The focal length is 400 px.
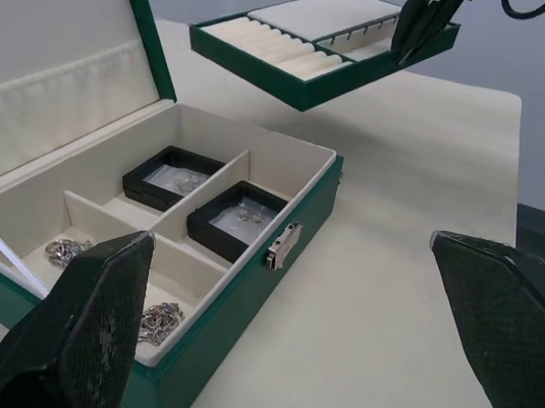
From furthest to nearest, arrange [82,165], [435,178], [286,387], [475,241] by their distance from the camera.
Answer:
1. [435,178]
2. [82,165]
3. [286,387]
4. [475,241]

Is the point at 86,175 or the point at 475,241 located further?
the point at 86,175

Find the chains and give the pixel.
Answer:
(163, 319)

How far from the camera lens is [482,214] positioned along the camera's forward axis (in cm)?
37.7

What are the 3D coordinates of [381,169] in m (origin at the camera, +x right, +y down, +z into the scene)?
(0.115, -0.036, 0.428)

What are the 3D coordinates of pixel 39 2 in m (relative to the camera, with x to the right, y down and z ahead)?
(-0.162, -0.140, 0.269)

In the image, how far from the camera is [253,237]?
297mm

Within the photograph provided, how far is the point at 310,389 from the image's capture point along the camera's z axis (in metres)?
0.228

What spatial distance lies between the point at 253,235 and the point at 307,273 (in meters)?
0.049

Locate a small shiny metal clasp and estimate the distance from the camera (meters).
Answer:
(281,244), 0.234 meters

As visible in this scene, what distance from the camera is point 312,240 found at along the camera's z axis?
0.329m

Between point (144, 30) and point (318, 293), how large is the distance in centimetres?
26.5

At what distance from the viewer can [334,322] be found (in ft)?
0.876

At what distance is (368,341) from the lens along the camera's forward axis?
0.257 meters

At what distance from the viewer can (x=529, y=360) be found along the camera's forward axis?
67 mm

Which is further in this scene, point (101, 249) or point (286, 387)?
point (286, 387)

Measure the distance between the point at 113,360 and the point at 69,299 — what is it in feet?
0.054

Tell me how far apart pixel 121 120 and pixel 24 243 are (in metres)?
0.128

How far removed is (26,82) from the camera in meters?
0.267
